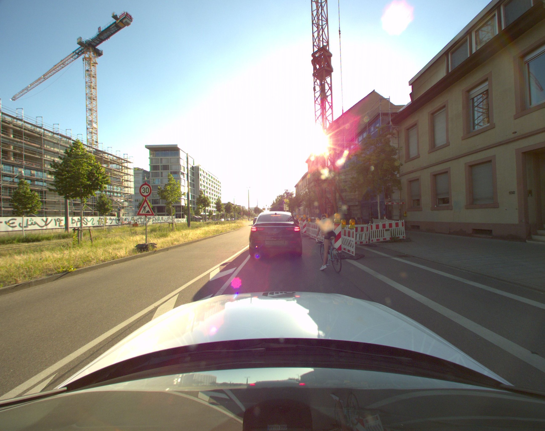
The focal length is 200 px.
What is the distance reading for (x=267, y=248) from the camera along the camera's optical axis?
7362 millimetres

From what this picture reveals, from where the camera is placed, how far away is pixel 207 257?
25.5 ft

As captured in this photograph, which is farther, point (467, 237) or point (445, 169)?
point (445, 169)

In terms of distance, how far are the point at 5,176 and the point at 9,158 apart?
3.30 m

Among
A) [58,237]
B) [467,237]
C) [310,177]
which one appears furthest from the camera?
[310,177]

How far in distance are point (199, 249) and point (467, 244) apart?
11.6m

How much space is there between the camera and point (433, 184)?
41.4 feet

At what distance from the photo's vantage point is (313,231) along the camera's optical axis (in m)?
13.2

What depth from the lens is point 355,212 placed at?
16.3 m

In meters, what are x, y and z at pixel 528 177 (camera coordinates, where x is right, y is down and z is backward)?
(10.23, -1.47, -8.25)

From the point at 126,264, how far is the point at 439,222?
51.6 feet

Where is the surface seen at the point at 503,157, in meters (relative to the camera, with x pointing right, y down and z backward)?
(9.82, -2.42, -8.80)

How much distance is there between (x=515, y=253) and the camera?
6.66m

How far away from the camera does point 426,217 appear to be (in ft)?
43.6

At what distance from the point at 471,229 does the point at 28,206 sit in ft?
121

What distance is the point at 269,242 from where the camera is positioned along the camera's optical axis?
7.14 m

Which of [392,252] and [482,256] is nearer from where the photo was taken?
[482,256]

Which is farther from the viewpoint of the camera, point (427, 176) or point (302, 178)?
point (302, 178)

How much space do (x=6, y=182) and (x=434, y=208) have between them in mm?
61228

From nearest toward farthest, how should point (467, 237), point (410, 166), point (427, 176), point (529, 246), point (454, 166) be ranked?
1. point (529, 246)
2. point (467, 237)
3. point (454, 166)
4. point (427, 176)
5. point (410, 166)

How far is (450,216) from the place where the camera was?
1149cm

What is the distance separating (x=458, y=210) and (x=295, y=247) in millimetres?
9989

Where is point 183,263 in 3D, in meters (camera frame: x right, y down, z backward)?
(-3.07, 1.58, -6.70)
